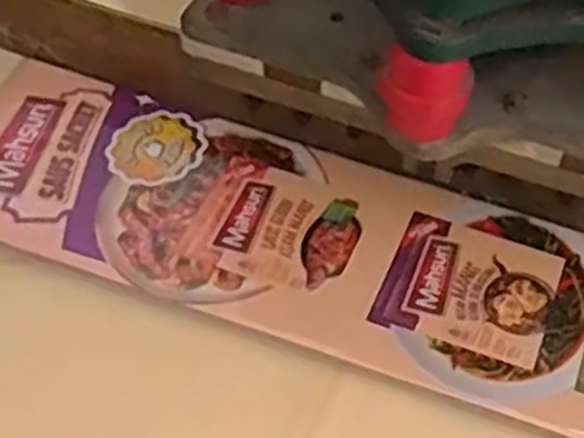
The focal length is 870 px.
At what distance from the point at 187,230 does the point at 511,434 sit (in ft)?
0.657

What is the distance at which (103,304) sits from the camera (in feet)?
1.483

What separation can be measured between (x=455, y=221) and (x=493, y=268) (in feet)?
0.120

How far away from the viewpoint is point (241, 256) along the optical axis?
18.38 inches

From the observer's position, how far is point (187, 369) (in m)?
0.431

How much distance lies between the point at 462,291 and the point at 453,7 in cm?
16.9

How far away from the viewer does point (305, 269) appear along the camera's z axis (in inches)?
18.12

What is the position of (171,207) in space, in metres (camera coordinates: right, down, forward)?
(-0.064, -0.006, 0.491)

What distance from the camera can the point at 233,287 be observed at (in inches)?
17.87

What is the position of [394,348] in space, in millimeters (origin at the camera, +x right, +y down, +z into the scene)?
(52, 65, 432)

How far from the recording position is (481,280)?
1.485ft

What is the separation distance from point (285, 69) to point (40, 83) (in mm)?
188

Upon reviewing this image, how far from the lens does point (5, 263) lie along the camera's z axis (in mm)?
476

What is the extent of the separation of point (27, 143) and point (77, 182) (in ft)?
0.135

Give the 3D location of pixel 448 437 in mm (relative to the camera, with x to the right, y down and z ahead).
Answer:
(74, 105, 407)

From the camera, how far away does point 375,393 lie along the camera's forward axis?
1.385 feet

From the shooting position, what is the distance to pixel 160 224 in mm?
482
